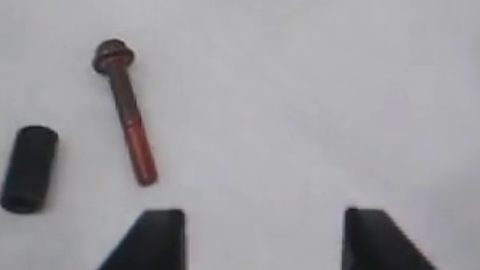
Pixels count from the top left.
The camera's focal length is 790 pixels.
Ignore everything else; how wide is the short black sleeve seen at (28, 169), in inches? 0.7in
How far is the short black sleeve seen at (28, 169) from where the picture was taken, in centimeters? 31.2cm
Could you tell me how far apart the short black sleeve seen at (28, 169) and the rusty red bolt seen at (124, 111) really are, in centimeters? 4.7cm
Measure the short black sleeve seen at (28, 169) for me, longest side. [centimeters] 3.6cm
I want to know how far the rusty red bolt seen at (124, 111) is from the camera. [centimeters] 33.8cm
